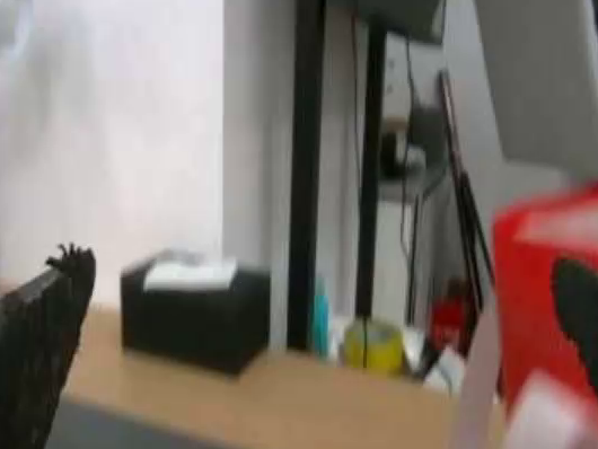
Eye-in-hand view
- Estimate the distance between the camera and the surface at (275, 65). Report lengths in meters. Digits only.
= 1.052
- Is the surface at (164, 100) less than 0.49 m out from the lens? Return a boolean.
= false
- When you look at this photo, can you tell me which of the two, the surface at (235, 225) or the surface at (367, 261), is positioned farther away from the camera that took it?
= surface at (367, 261)
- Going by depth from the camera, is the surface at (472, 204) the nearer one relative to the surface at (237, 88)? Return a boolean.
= false
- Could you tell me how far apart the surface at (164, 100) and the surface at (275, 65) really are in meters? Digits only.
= 0.228
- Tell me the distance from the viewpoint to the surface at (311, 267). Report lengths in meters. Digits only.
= 1.037
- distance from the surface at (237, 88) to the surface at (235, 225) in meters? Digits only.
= 0.174
